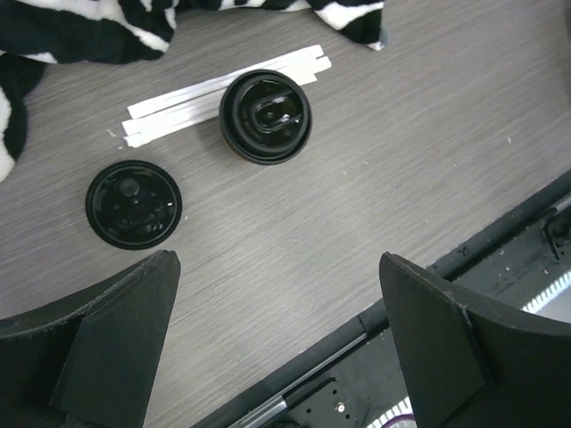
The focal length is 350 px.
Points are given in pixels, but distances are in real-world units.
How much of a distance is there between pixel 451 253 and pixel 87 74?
52.0 centimetres

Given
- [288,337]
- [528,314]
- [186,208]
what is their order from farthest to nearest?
[288,337]
[186,208]
[528,314]

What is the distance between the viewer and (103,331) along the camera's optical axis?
0.287 feet

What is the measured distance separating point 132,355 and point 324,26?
0.448 metres

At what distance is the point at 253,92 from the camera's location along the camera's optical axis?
1.026 ft

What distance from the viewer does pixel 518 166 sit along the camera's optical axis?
54.0 centimetres

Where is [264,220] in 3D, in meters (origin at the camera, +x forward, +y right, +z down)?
(0.423, -0.026, 0.006)

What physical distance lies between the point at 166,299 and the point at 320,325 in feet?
1.129

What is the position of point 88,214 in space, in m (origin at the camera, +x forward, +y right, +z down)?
(0.331, -0.188, -0.001)

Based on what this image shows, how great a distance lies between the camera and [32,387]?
2.49 inches

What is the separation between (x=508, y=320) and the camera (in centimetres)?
7.6

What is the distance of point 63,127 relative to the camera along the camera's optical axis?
358 millimetres

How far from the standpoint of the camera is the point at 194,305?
402 mm

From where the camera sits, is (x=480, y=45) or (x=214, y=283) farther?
(x=480, y=45)

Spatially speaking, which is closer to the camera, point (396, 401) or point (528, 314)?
point (528, 314)

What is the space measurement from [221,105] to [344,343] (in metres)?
0.342

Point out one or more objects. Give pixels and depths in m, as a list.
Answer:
- loose black lid [134, 203]: 0.360 m

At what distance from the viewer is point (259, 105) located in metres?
0.313
